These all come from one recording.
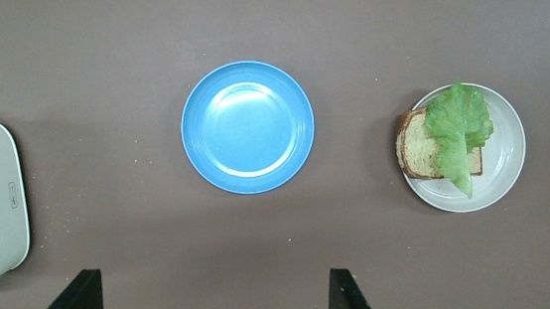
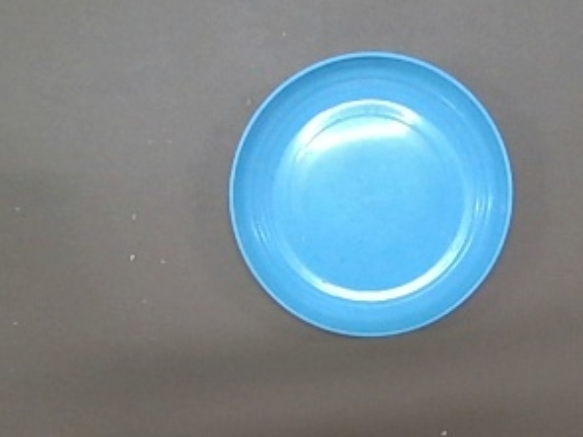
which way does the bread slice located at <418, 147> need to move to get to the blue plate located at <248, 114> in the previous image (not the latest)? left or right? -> left
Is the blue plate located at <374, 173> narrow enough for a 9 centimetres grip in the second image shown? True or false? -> false
